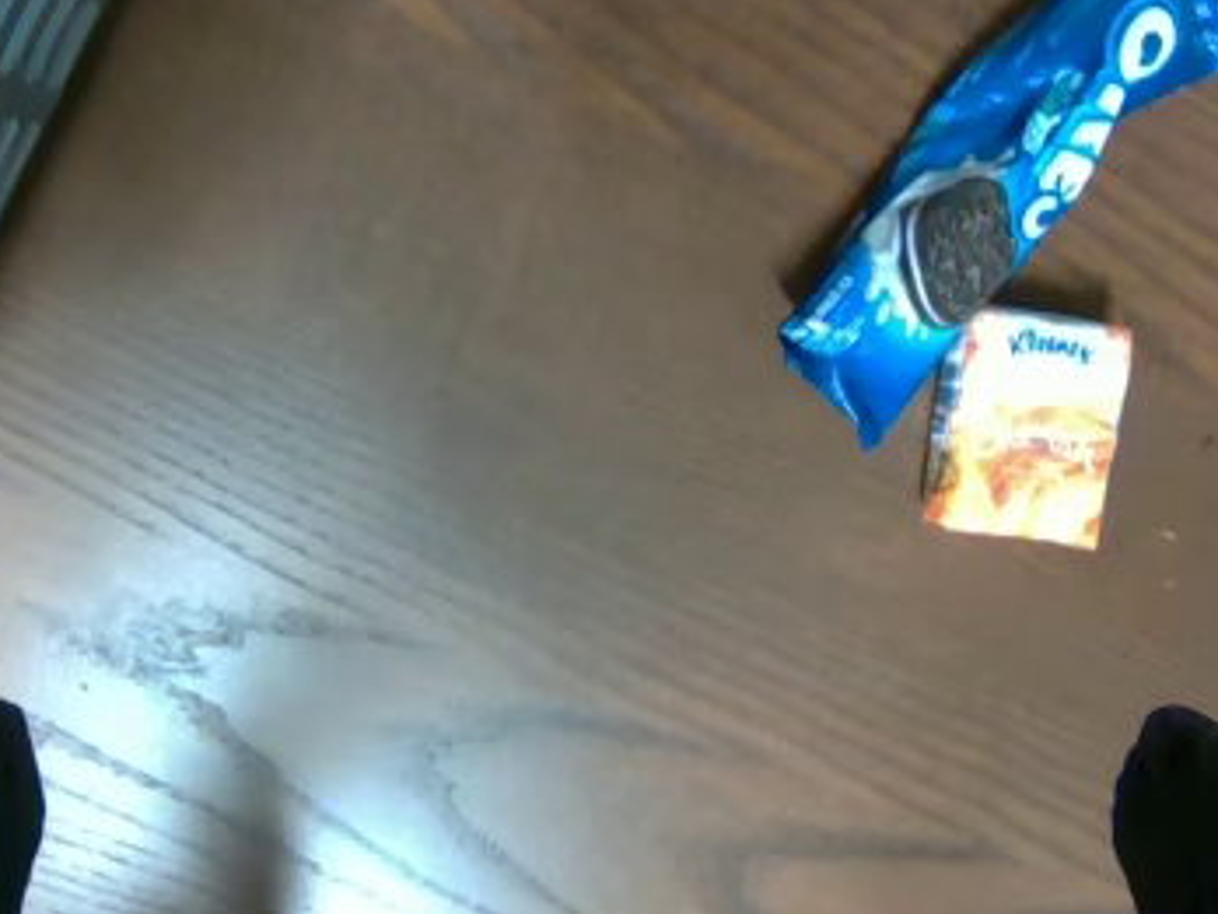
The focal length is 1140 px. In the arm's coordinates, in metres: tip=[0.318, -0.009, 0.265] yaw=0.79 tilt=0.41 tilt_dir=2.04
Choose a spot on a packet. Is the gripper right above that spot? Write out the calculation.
Packet: pixel (1128, 36)
Where the gripper would land: (451, 416)
Error right in the image: about 0.199 m
Error up in the image: about 0.118 m
Image right, in the arm's axes = (cos(yaw), sin(yaw)) = (cos(0.79), sin(0.79)) = (0.704, 0.710)
Image up, in the arm's axes = (-sin(yaw), cos(yaw)) = (-0.710, 0.704)
Move = error right * image right + error up * image up = 0.199 * (0.704, 0.710) + 0.118 * (-0.710, 0.704) = (0.056, 0.224) m
Target = tip + move = (0.318, -0.009) + (0.056, 0.224) = (0.374, 0.215) m
Length of the move = sqrt(0.056^2 + 0.224^2) = 0.231 m
Lined up (within 0.02 m)? 0.231 >= 0.02, so no
